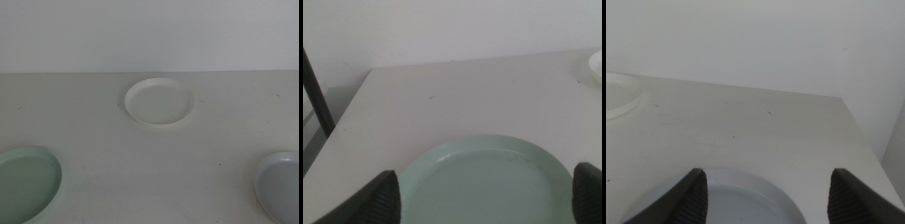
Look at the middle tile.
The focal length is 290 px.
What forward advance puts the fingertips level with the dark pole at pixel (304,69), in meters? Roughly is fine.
Around 0.30 meters forward.

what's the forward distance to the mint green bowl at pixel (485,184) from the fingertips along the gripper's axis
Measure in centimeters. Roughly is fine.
17 centimeters from the fingertips.

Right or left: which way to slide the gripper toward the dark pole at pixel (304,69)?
Left!

